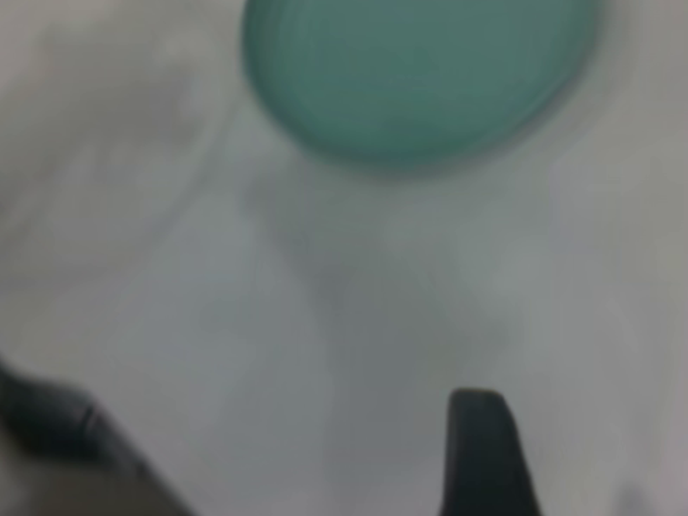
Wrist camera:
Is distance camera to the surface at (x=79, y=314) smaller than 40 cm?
No.
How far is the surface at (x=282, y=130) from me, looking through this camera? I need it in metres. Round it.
0.48 m.
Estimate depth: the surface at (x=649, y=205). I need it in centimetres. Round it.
40 cm.
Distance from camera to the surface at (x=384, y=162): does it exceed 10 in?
Yes.
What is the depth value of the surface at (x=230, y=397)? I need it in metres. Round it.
0.44 m.
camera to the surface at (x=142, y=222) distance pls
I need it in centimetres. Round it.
50 cm.
